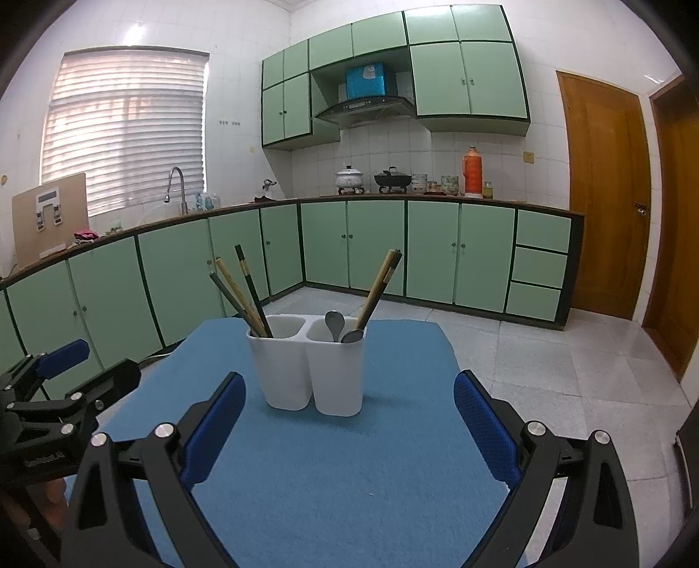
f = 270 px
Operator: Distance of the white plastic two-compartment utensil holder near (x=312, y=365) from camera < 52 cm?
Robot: yes
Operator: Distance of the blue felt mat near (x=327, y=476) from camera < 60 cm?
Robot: yes
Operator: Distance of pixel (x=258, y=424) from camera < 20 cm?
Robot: no
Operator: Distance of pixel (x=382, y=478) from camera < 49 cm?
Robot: yes
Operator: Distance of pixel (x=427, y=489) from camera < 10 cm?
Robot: no
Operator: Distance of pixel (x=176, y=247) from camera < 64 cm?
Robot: no
